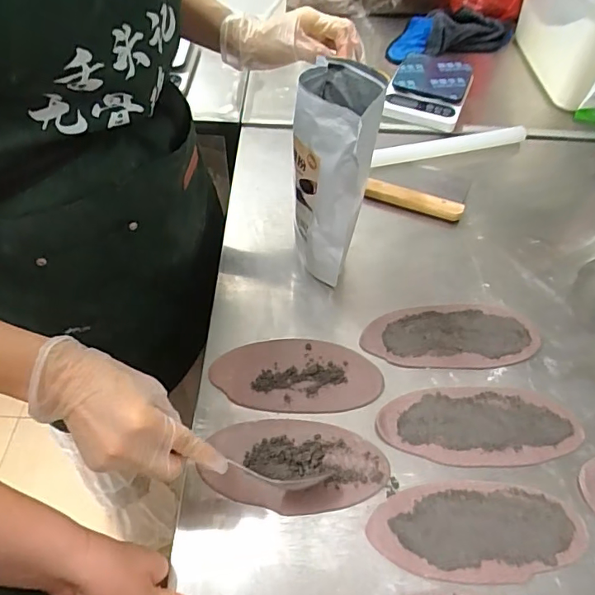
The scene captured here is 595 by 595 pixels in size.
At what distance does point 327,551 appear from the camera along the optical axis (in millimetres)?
458

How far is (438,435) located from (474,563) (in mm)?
120

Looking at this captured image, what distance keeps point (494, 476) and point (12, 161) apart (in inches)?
21.56

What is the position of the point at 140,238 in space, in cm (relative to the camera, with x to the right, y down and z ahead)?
(-17.4, -6.6, 54.7)

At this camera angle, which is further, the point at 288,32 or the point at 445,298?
the point at 445,298

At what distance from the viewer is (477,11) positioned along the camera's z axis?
95.2 cm

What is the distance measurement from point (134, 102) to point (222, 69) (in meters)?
0.538

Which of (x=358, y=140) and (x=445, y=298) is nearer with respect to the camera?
(x=358, y=140)

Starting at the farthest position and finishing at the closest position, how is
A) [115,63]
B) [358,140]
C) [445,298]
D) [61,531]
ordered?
[445,298]
[358,140]
[115,63]
[61,531]

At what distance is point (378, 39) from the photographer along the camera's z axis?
102.5cm

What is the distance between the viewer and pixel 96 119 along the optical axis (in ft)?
1.489

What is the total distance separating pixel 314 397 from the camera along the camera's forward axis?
0.545 m

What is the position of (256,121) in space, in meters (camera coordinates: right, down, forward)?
(-0.070, -0.298, 0.838)

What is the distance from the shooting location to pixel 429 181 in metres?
0.738

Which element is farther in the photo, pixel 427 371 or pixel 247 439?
pixel 427 371

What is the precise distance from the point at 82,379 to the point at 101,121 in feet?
0.784

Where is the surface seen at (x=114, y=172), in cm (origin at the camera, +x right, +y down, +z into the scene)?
(-18.3, -12.5, 49.4)

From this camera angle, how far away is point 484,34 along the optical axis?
0.948 meters

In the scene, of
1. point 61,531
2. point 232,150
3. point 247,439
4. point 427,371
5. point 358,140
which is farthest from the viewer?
point 232,150

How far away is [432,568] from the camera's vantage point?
44.8 centimetres

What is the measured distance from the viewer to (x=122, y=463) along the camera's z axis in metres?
0.381

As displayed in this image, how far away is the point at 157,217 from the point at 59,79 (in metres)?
0.186

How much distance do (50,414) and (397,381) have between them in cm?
34.9
